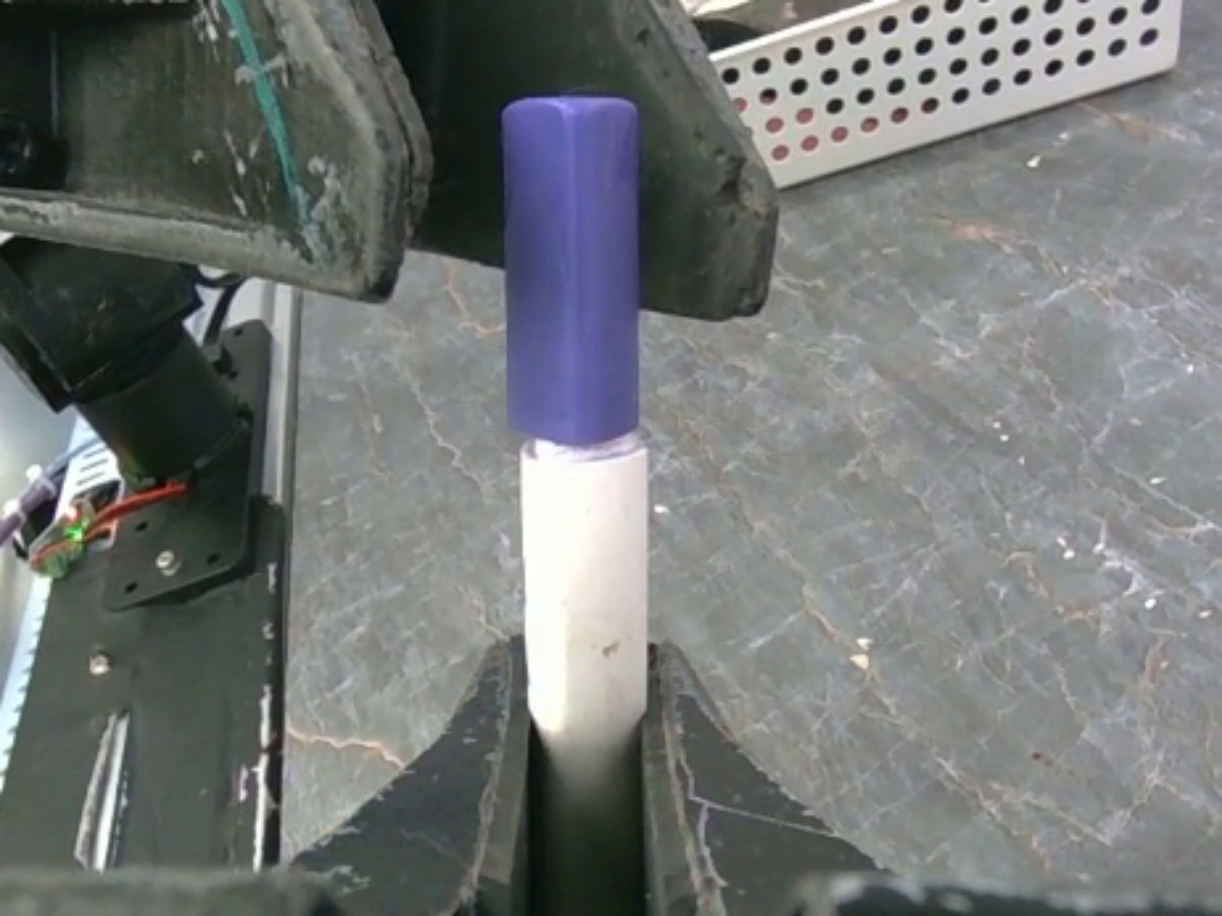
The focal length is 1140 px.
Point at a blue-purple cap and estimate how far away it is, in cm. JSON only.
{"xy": [568, 135], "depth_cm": 9.5}
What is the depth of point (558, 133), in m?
0.10
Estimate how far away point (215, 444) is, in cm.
54.0
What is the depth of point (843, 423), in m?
0.45
